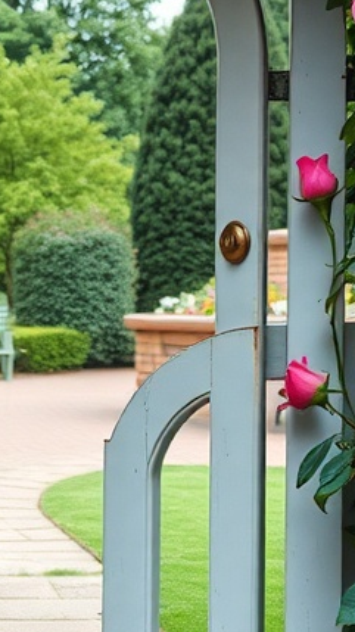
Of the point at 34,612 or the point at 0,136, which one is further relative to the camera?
the point at 0,136

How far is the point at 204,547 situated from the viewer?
5831 mm

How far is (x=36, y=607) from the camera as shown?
4936 mm

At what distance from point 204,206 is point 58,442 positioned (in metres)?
7.08

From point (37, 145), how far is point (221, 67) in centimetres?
1474

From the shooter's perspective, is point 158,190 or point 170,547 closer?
point 170,547

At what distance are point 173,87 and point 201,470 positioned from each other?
9.02 m

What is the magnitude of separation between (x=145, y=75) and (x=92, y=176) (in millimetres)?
6366

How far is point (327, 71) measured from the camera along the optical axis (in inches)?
106

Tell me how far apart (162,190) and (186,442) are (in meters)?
6.80

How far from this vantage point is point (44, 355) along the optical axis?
1594 cm

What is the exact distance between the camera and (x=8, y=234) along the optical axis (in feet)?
58.1

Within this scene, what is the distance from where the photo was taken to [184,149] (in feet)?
53.3

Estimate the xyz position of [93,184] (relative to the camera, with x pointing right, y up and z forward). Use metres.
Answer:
(-1.08, 1.69, 17.75)

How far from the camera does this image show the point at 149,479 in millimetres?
2751

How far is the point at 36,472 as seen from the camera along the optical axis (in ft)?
27.4

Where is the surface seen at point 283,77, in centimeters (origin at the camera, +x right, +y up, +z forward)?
(21, 48, 276)

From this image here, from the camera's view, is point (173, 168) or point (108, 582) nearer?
point (108, 582)

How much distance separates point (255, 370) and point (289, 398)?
0.36ft

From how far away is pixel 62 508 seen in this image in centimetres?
695

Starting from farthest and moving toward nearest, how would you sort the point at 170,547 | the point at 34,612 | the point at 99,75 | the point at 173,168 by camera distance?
the point at 99,75
the point at 173,168
the point at 170,547
the point at 34,612

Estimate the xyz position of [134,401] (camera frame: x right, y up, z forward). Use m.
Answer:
(-0.09, -0.17, 2.76)

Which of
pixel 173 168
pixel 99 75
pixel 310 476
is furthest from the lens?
pixel 99 75
